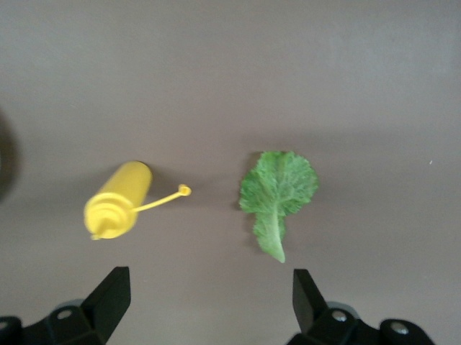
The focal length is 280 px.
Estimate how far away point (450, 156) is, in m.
0.450
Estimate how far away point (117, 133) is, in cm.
38.5
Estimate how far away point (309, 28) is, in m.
0.369
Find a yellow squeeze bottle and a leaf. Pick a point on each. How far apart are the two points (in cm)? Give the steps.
Yellow squeeze bottle: pixel (111, 211), depth ≈ 26.3 cm
Leaf: pixel (282, 182), depth ≈ 41.6 cm
Gap across the image ≈ 19.1 cm
Depth gap = 41.6 − 26.3 = 15.3 cm
Straight-line distance = √(gap across the image² + depth gap²) = √(19.1² + 15.3²) = 24.5 cm
